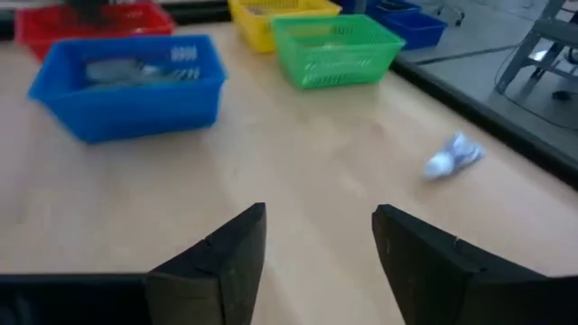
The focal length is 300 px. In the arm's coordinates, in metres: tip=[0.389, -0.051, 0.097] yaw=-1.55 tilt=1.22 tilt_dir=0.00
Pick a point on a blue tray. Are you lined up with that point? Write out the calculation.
Blue tray: at (126, 77)
Spot straight below the gripper: below the picture
Error right in the picture ≈ -0.171 m
Error up in the picture ≈ 0.208 m
Picture right, in the arm's axes = (cos(yaw), sin(yaw)) = (cos(-1.55), sin(-1.55)) = (0.021, -1.000)
Picture up, in the arm's axes = (-sin(yaw), cos(yaw)) = (1.000, 0.021)
Move = error right × picture right + error up × picture up = -0.171 × (0.021, -1.000) + 0.208 × (1.000, 0.021) = (0.204, 0.175) m
New position = tip + move = (0.389, -0.051) + (0.204, 0.175) = (0.593, 0.124) m
Distance to move = √(0.204² + 0.175²) = 0.269 m
Lined up (within 0.02 m)? 0.269 ≥ 0.02, so no
